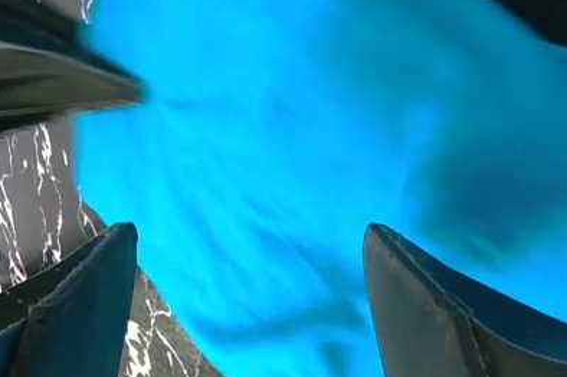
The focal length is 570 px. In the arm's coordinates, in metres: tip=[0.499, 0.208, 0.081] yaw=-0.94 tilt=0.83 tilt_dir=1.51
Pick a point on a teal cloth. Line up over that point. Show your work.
Teal cloth: pixel (340, 89)
Where the gripper would land: (352, 174)
Gap right in the image ≈ -0.006 m
Gap up in the image ≈ 0.028 m
Image right, in the arm's axes = (cos(yaw), sin(yaw)) = (cos(-0.94), sin(-0.94)) = (0.590, -0.808)
Image up, in the arm's axes = (-sin(yaw), cos(yaw)) = (0.808, 0.590)
Move = gap right × image right + gap up × image up = -0.006 × (0.590, -0.808) + 0.028 × (0.808, 0.590) = (0.019, 0.021) m
Target = tip + move = (0.499, 0.208) + (0.019, 0.021) = (0.518, 0.229) m
Distance to move = √(0.019² + 0.021²) = 0.028 m
Lined up before moving (within 0.02 m)? 0.028 ≥ 0.02, so no
